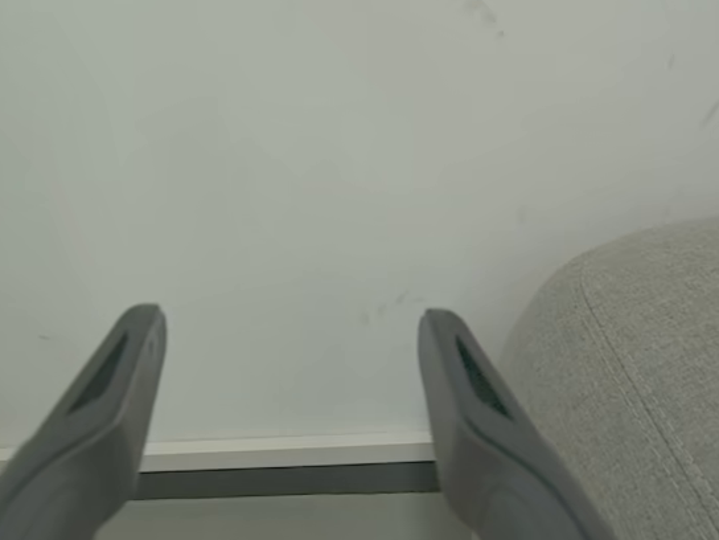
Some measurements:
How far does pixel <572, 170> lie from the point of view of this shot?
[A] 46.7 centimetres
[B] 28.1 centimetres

[A]

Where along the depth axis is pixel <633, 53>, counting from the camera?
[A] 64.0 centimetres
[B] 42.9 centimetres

[B]

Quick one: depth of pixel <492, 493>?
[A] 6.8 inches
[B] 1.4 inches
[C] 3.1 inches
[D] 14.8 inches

[C]

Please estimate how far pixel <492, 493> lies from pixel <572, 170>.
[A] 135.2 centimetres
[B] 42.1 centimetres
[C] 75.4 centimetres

[B]

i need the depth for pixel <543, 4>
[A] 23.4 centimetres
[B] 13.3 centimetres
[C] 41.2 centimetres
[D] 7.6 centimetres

[C]

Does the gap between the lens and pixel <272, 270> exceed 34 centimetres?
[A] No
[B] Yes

[B]

